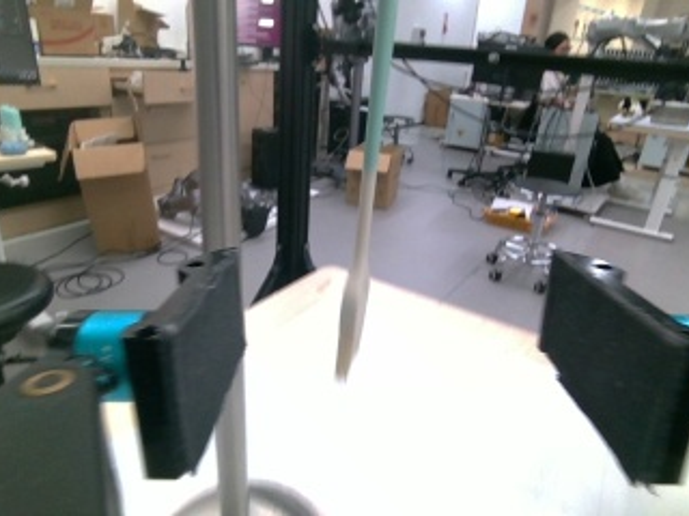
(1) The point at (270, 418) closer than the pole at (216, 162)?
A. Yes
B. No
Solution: B. No
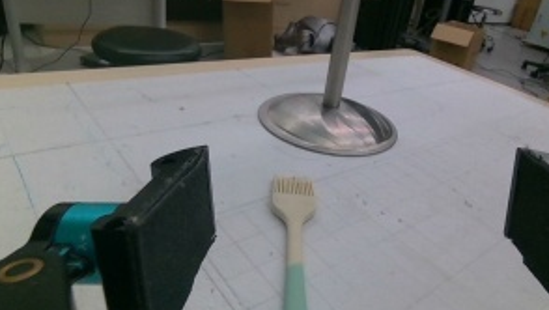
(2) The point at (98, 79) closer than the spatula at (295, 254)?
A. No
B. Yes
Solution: A. No
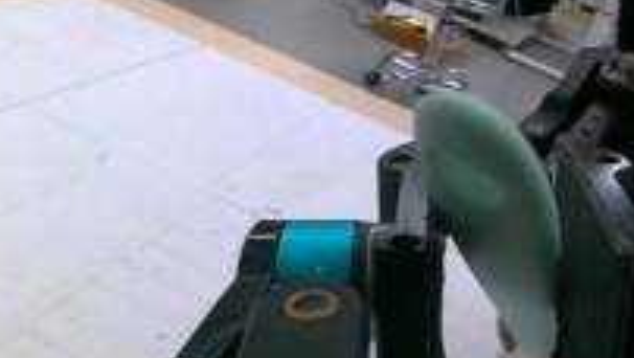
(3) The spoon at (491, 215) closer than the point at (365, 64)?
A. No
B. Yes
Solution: B. Yes
